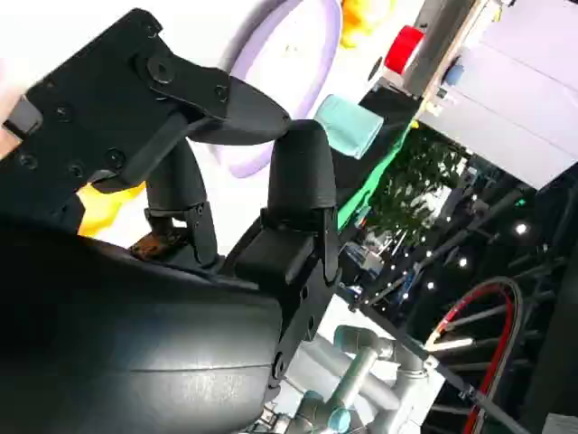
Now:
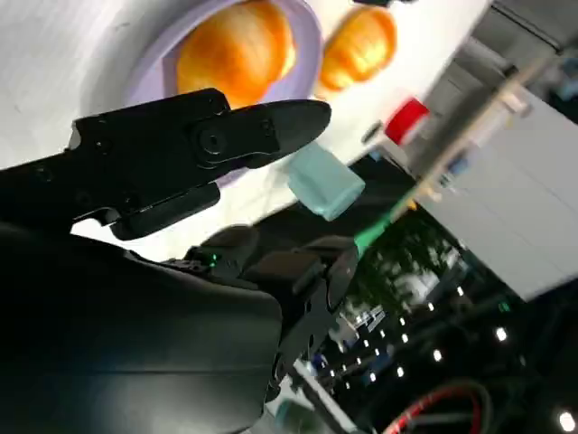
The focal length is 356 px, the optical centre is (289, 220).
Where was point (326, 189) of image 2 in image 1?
[354, 134]
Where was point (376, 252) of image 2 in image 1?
[387, 179]
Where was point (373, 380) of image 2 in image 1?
[406, 298]
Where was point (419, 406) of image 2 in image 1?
[454, 311]
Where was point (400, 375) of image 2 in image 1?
[431, 288]
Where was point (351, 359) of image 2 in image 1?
[382, 285]
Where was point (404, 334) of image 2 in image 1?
[427, 251]
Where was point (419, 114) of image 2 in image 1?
[415, 41]
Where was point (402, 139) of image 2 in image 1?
[402, 68]
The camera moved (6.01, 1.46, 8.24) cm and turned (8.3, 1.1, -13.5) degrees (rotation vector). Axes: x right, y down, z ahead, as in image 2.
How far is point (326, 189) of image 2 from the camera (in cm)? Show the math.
In image 1: (354, 134)
Lens distortion: small
Corrected for the turn = (354, 134) rotated by (-8.3, -1.1, 13.5) degrees = (358, 203)
Parallax in x = 358 - 326 = 32 px
Pixels from centre = 358 - 289 = 69 px
Depth = (focal length * move right - pixels from centre * move ahead) / parallax = (356 * 6.01 - 69 * 8.24) / 32 = (2139.56 - 568.56) / 32 = 1571 / 32 = 49.1 cm
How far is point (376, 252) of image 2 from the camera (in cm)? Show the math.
In image 1: (387, 179)
Lens distortion: small
Corrected for the turn = (387, 179) rotated by (-8.3, -1.1, 13.5) degrees = (380, 253)
Parallax in x = 380 - 376 = 4 px, too small to triangulate
Depth by eye ≈ 401.1 cm
